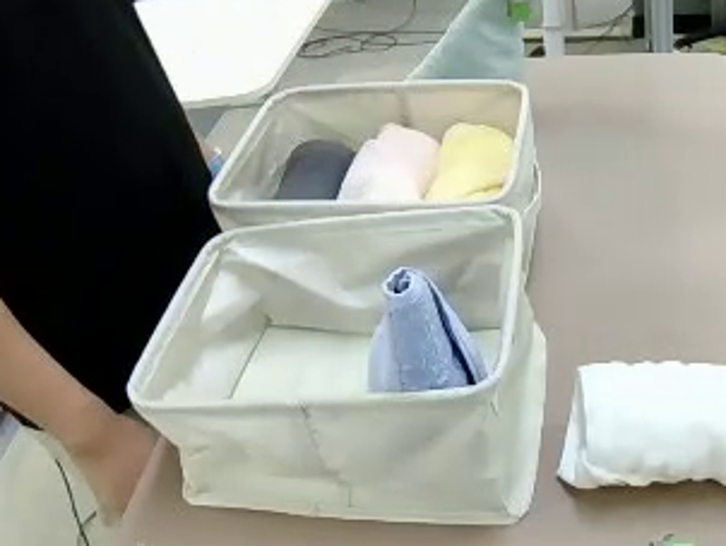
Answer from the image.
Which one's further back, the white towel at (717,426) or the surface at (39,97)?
From the camera's viewpoint, the farther of the white towel at (717,426) and the surface at (39,97) is the surface at (39,97).
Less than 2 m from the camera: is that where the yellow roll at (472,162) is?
yes
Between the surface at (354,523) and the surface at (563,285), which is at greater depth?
Out of the surface at (354,523) and the surface at (563,285), the one further from the camera is the surface at (563,285).
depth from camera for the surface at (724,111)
The camera depth at the surface at (724,111) is 1.011 m.
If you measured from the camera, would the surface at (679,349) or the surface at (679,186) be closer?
Of the surface at (679,349) and the surface at (679,186), the one in front from the camera's view is the surface at (679,349).
